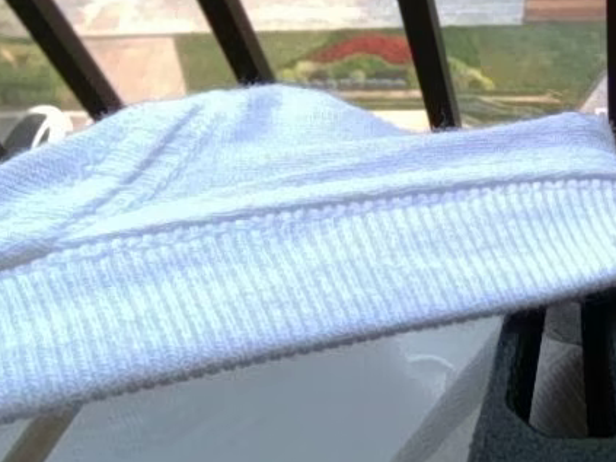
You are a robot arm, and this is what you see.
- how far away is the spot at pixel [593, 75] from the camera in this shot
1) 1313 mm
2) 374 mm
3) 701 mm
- 3)
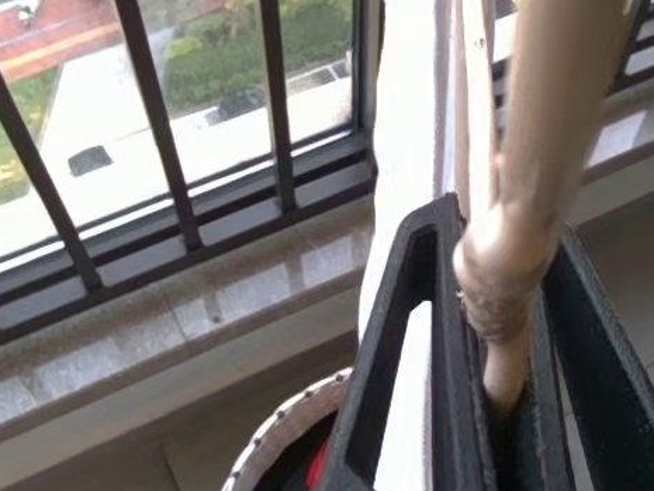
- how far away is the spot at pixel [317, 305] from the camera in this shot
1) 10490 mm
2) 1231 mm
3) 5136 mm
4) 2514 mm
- 2)
